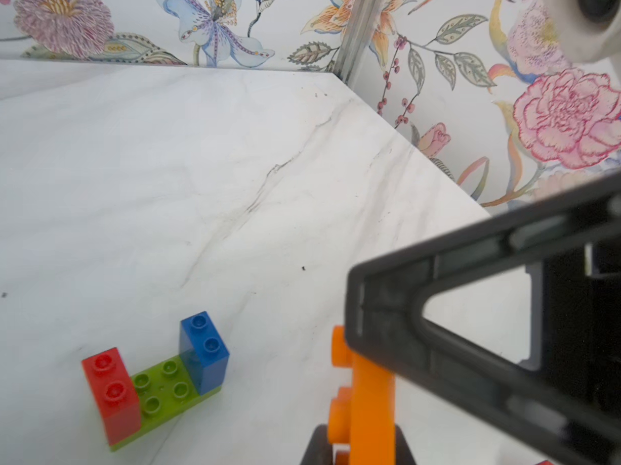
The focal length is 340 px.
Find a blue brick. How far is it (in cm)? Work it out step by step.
Position in the image: (206, 354)
Edges: (186, 318), (220, 385)
Size in pixels = √((220 − 186)² + (385 − 318)²) = 75 px
Physical size ≈ 4.6 cm
Distance from the camera = focal length × physical size / size in pixels = 340 × 4.6 / 75 = 20.9 cm
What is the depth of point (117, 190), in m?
0.301
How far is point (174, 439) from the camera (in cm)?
20.3
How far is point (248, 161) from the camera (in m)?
0.399
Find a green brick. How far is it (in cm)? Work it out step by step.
Position in the image: (165, 388)
Edges: (139, 372), (166, 421)
Size in pixels = √((166 − 139)² + (421 − 372)²) = 56 px
Physical size ≈ 3.1 cm
Distance from the camera = focal length × physical size / size in pixels = 340 × 3.1 / 56 = 18.8 cm
